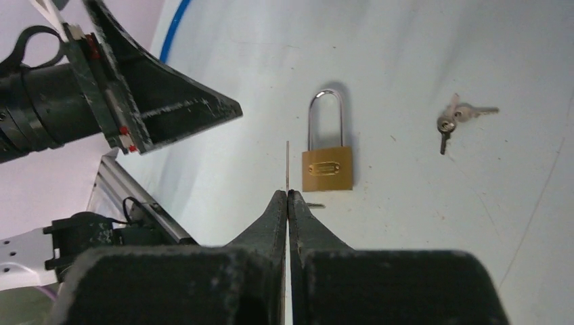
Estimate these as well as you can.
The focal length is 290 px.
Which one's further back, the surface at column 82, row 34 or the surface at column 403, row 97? The surface at column 403, row 97, I'd say.
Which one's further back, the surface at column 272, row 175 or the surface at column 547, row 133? The surface at column 272, row 175, I'd say.
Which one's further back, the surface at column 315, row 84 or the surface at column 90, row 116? The surface at column 315, row 84, I'd say.
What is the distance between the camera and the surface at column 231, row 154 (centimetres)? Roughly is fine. The surface at column 231, row 154 sits about 42 cm away.
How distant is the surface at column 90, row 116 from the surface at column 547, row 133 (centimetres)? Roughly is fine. 34 cm
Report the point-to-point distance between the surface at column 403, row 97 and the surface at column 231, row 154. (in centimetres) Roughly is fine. Roughly 24 cm.
